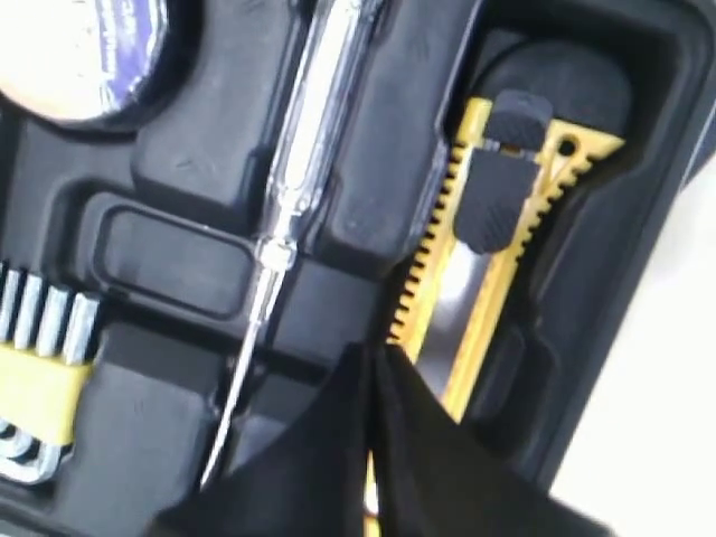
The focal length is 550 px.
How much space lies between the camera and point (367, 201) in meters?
0.131

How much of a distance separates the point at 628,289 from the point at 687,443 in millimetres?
62

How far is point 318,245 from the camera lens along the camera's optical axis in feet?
0.451

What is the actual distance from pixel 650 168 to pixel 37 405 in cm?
16.2

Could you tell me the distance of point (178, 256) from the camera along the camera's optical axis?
5.95 inches

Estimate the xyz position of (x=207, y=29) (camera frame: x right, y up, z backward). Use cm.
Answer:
(-3.4, 4.9, -12.6)

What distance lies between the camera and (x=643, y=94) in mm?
127

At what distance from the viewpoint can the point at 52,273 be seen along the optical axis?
5.85 inches

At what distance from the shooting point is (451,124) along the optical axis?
131 millimetres

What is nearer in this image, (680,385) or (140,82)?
(140,82)

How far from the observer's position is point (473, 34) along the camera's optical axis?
0.404 feet

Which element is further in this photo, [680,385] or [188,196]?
[680,385]

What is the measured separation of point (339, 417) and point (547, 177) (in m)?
0.081

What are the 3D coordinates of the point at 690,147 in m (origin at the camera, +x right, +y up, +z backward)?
(0.073, 0.022, -0.121)

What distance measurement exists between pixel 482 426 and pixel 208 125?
10.2 centimetres

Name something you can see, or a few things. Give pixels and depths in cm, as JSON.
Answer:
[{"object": "yellow-black utility knife", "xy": [492, 257], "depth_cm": 13.6}]

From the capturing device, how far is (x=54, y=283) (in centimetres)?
14.7
